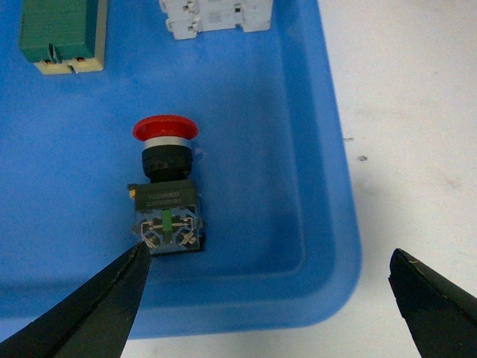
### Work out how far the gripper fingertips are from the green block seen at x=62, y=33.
Approximately 18.7 cm.

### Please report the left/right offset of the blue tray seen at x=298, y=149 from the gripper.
Right by 3.0 cm.

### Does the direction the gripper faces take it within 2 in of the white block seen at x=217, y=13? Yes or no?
No.

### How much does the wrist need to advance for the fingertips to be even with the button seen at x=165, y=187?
Approximately 5.6 cm.

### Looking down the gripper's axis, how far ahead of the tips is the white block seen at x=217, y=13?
Approximately 15.9 cm.

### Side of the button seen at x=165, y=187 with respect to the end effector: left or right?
Left.

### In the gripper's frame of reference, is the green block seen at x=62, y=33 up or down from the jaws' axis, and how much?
Up by 5.8 cm.

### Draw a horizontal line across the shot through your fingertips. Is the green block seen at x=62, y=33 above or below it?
Above.

